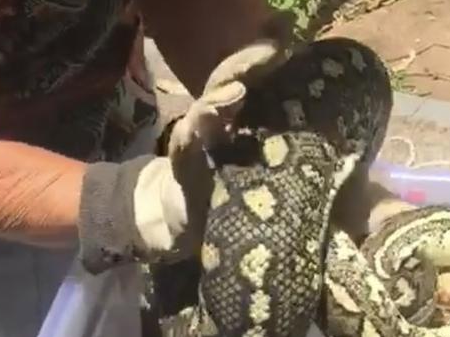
what depth is the spot at 314,241 at
Use centimetres. Number only.
180
The white work glove at 169,181 — depth in centimetres? Number only.
184
Find the distance between the grey glove cuff at 110,215 and the camera. Use centimetres. Number only.
187
